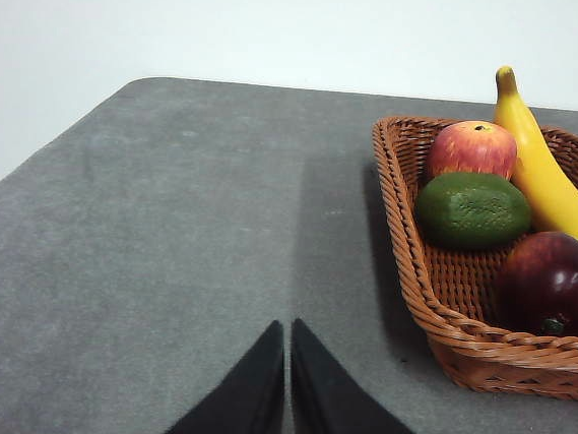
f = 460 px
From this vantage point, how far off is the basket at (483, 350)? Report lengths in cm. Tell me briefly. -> Measured from the camera, the basket at (483, 350) is 20.5cm away.
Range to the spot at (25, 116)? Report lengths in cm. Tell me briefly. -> Measured from the camera, the spot at (25, 116) is 74.0cm away.
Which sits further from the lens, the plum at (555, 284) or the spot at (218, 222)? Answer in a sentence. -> Of the two, the spot at (218, 222) and the plum at (555, 284), the farther is the spot at (218, 222).
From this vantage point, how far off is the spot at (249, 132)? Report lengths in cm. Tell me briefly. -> The spot at (249, 132) sits 54.8cm from the camera.
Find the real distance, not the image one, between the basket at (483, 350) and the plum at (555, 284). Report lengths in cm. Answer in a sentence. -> As the crow flies, the basket at (483, 350) to the plum at (555, 284) is 7.5cm.
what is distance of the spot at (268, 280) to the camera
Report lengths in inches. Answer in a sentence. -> In this image, the depth of the spot at (268, 280) is roughly 12.6in.
